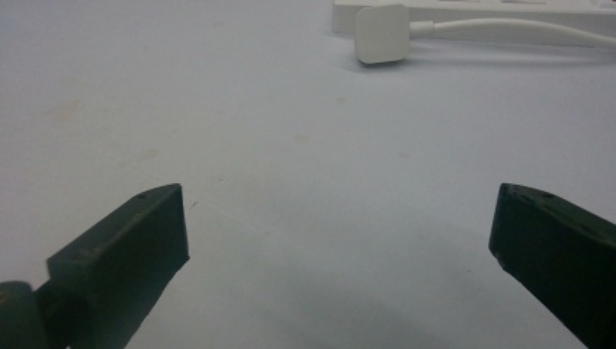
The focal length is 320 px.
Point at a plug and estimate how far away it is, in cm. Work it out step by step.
Location: (381, 34)
Edges: (355, 34), (408, 34)
Size in the image = 408 − 355 = 53 px
Real size ≈ 3.6 cm
Distance = focal length × real size ÷ size in the image = 320 × 3.6 ÷ 53 = 21.7 cm
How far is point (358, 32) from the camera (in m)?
0.215
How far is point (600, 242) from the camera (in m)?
0.063
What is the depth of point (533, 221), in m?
0.077
